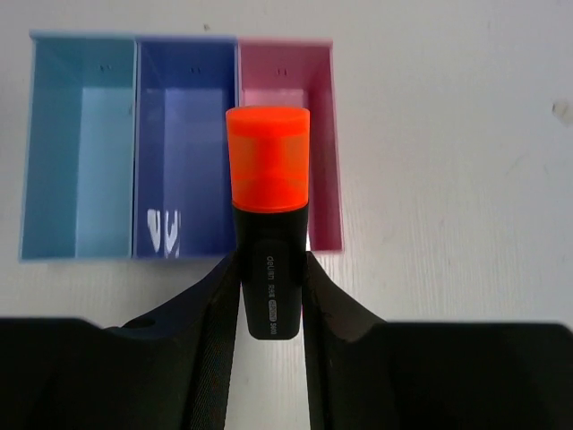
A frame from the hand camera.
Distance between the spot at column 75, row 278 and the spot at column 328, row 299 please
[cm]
28.7
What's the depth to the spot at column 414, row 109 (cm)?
35.2
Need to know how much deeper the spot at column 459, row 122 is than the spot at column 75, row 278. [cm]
5.3
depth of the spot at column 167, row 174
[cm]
31.8
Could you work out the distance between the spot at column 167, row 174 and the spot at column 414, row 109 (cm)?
24.9
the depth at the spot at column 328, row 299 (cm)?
9.3
